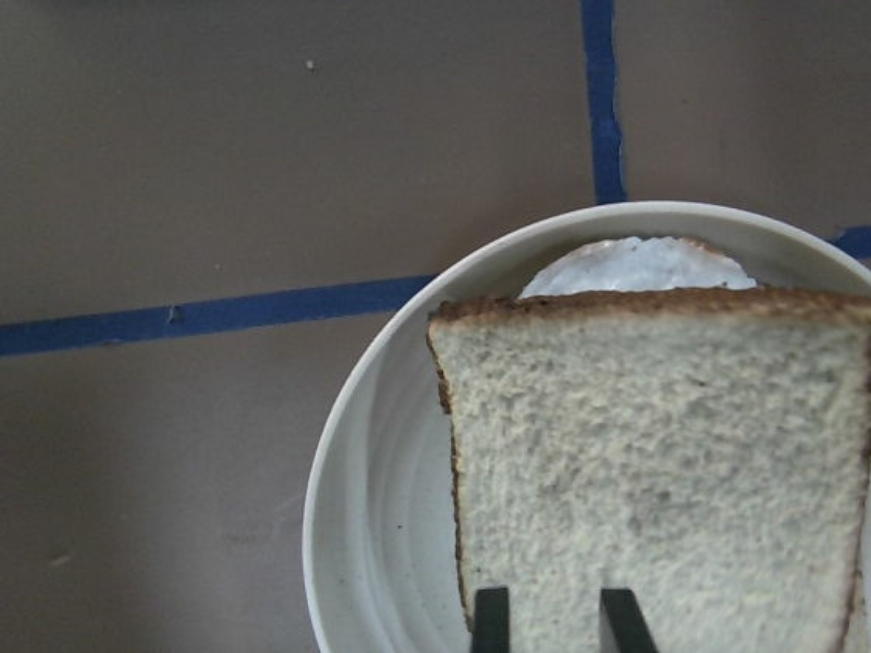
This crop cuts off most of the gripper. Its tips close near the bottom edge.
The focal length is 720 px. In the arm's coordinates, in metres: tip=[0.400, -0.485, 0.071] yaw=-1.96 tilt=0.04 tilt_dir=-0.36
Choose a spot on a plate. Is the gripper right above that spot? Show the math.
Plate: at (384, 610)
Going straight down, the gripper lands at: (545, 580)
Error right in the image ≈ -0.048 m
Error up in the image ≈ -0.020 m
Image right, in the arm's axes = (cos(yaw), sin(yaw)) = (cos(-1.96), sin(-1.96)) = (-0.379, -0.925)
Image up, in the arm's axes = (-sin(yaw), cos(yaw)) = (0.925, -0.379)
Move = error right · image right + error up · image up = -0.048 · (-0.379, -0.925) + (-0.020) · (0.925, -0.379) = (0.000, 0.052) m
New position = tip + move = (0.400, -0.485) + (0.000, 0.052) = (0.400, -0.433) m
Length of the move = √(0.000² + 0.052²) = 0.052 m
Lined up (within 0.02 m)? 0.052 ≥ 0.02, so no
